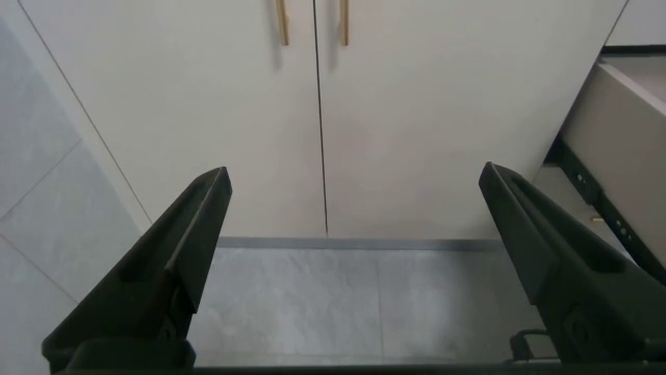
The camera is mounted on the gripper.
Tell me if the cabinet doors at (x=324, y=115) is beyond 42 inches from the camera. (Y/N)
N
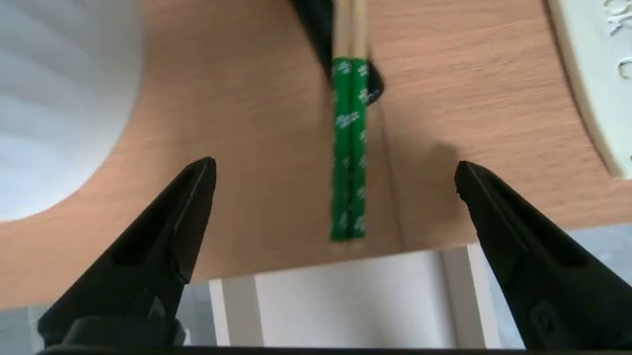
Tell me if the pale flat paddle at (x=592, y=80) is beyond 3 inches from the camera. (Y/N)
Y
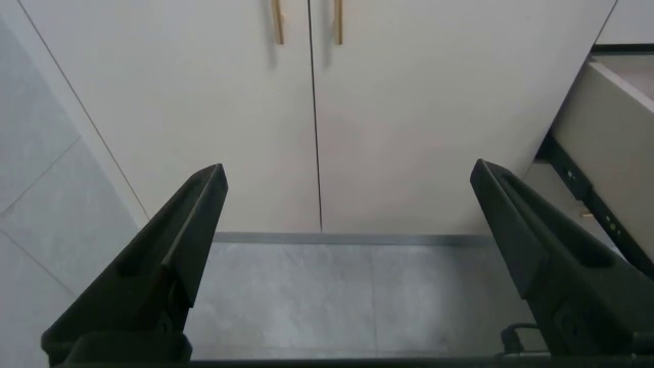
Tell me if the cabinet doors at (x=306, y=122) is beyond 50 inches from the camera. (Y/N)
N
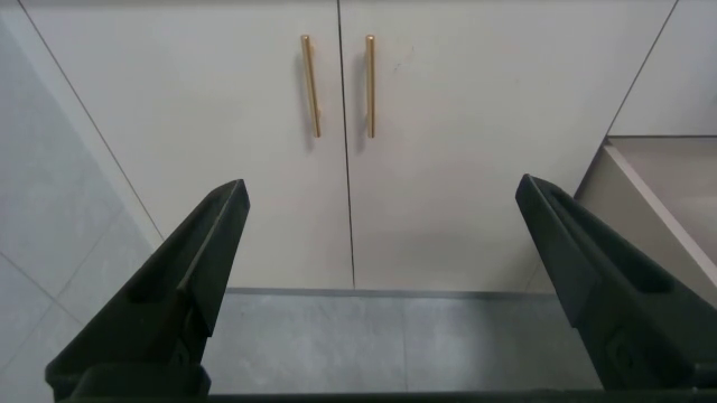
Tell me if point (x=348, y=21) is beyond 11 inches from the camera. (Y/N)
Y
